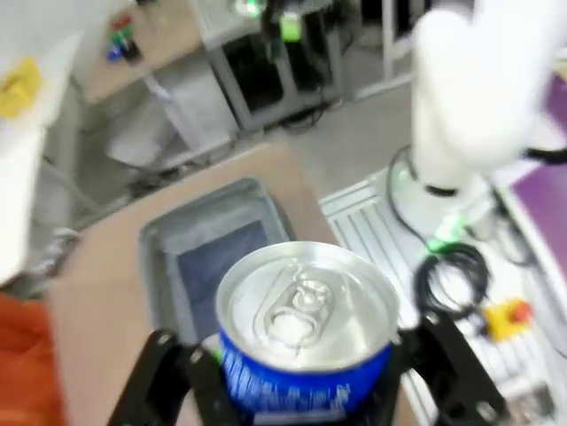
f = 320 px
dist the surface at [431, 262] to the surface at [294, 296]?
About 53.5 centimetres.
dist the surface at [356, 265] to the surface at [377, 96]?
About 191.4 centimetres.
dist the surface at [73, 322] to the surface at [359, 153]?
About 146.7 centimetres.
Am I right that the surface at [356, 265] is closer to the camera than the surface at [359, 153], or not?
Yes.
What's the depth of the surface at [377, 96] in this frame?
About 178.1 centimetres.
I want to know how far the surface at [73, 322] is from the camera.
About 52.0 centimetres.
Is it more than 100 centimetres from the camera to the surface at [431, 262]?
No.
I'd like the distance from the camera to the surface at [484, 391].
About 6.9 centimetres.
